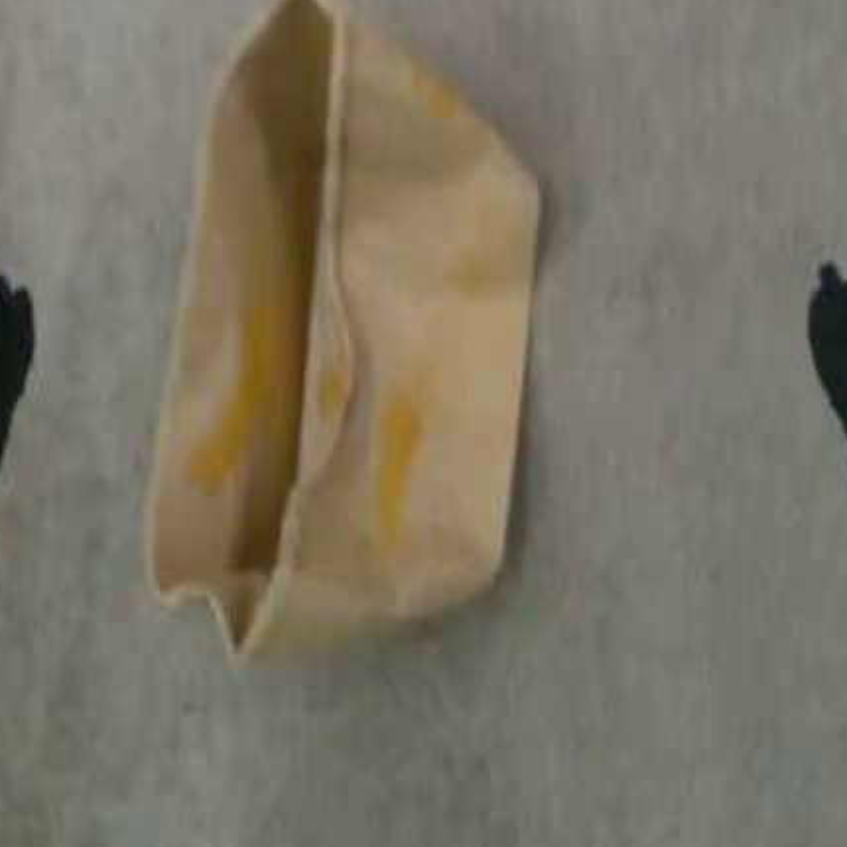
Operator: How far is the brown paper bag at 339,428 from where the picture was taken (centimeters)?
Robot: 35 centimeters
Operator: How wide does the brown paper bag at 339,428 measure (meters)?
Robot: 0.12 meters
